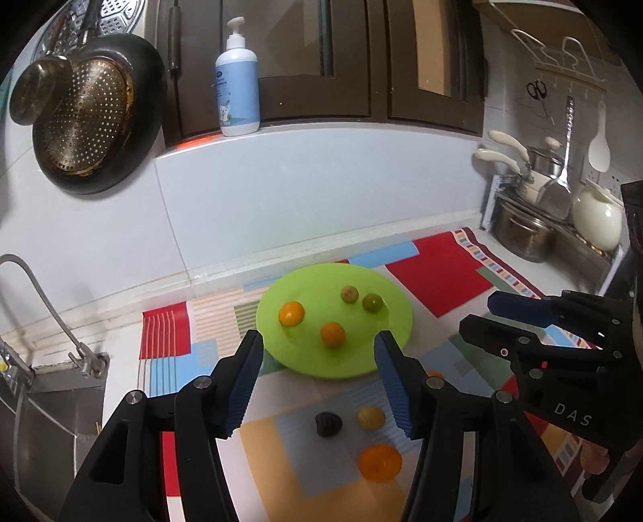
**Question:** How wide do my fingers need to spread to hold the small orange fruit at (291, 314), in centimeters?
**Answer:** 3.5cm

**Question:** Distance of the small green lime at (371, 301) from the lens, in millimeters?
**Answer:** 346mm

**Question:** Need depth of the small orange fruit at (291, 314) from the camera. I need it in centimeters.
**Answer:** 32.6cm

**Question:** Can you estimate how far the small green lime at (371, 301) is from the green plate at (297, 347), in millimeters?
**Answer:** 123mm

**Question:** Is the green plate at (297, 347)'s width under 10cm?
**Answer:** no

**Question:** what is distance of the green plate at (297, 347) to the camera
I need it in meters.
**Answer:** 0.303m

